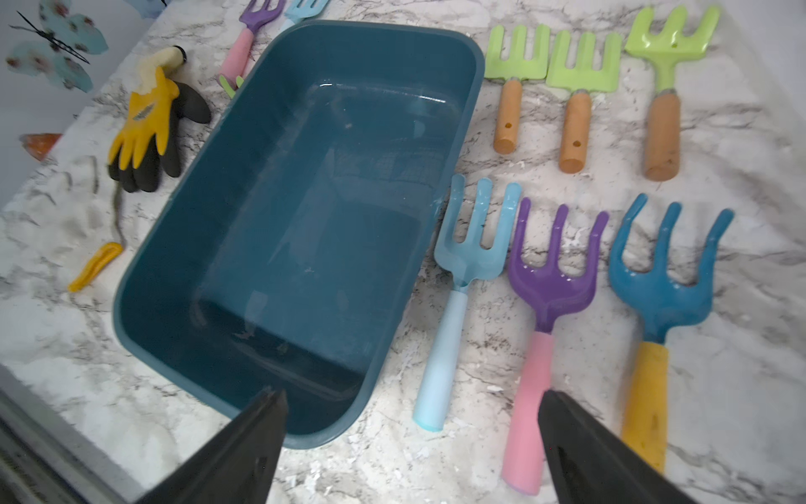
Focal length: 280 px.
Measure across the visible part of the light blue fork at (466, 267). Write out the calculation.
Physical span ≈ 20.1 cm
Opposite edges: (426, 429), (488, 179)
Apparent span = √((488 − 426)² + (429 − 179)²) = 258 px
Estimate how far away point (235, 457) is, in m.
0.070
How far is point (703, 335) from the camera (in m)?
0.217
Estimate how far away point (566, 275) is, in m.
0.243
